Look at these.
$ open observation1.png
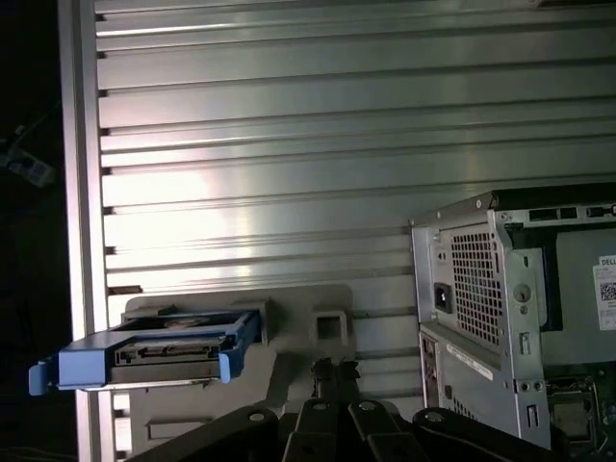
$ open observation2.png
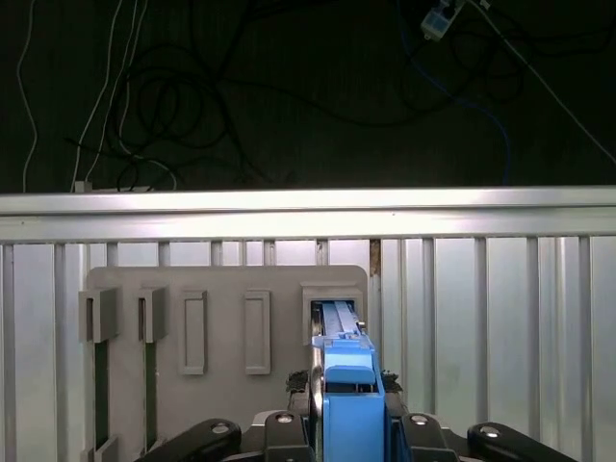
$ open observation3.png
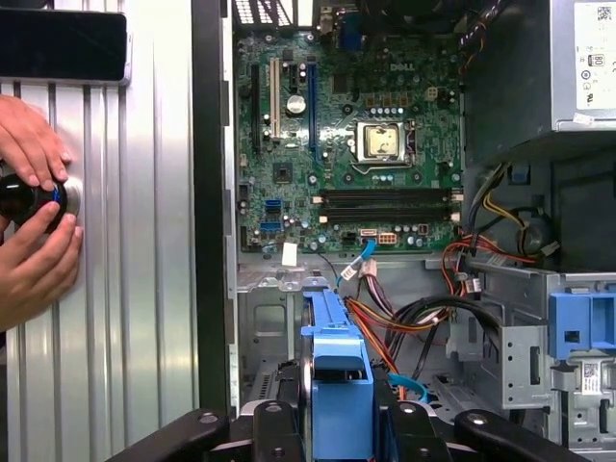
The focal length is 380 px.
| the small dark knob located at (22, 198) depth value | 38.5 cm |
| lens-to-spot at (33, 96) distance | 43.3 cm |
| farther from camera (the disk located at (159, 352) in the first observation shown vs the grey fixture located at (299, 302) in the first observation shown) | The grey fixture |
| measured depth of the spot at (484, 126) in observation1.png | 38.3 cm |
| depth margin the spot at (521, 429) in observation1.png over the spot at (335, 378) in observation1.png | 5.2 cm |
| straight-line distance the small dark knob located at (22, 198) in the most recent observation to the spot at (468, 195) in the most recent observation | 47.6 cm |
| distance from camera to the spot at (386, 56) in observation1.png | 38.6 cm |
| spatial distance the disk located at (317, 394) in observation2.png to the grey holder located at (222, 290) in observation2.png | 15.5 cm |
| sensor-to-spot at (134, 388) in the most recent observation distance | 43.5 cm |
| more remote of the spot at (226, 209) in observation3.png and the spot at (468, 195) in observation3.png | The spot at (468, 195) in observation3.png |
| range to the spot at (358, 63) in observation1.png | 38.5 cm |
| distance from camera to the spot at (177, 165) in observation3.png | 43.6 cm |
